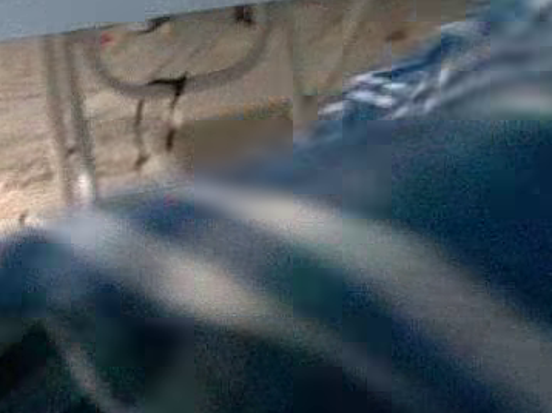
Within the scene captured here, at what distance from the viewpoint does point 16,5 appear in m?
0.309

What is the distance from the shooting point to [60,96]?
70.2cm

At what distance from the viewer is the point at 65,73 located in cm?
75.4

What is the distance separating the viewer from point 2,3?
306 mm

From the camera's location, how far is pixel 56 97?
2.297 feet
